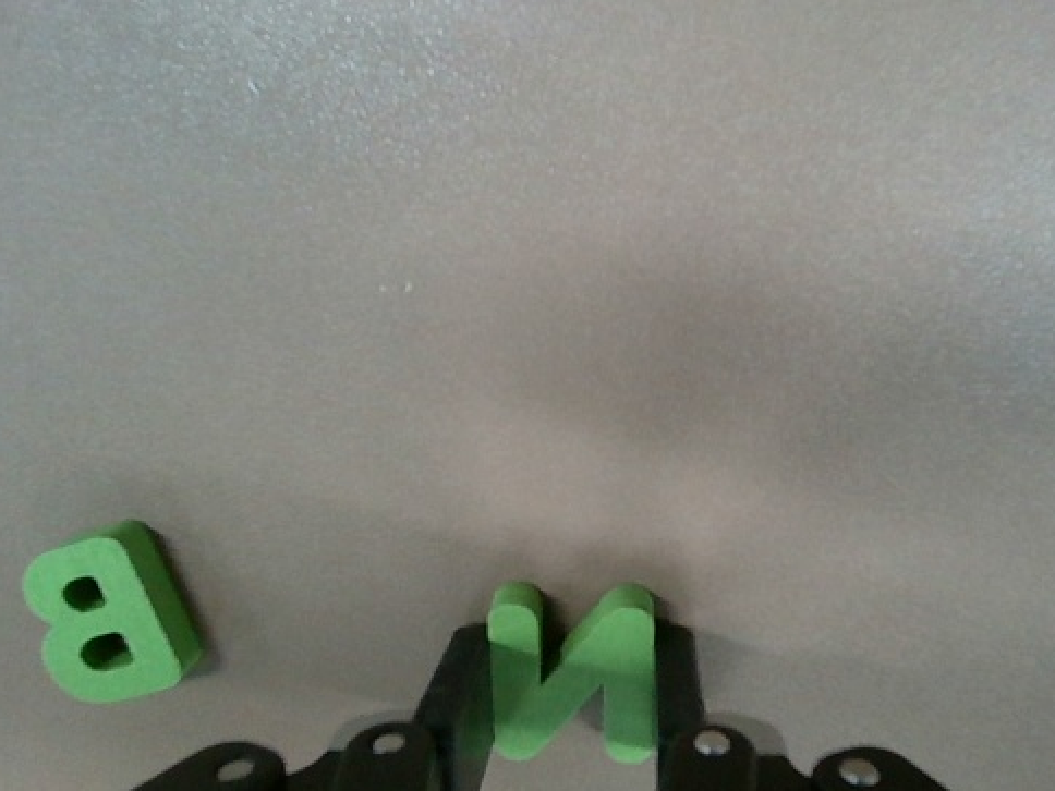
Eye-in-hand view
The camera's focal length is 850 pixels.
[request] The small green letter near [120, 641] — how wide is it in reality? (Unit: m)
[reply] About 0.025 m
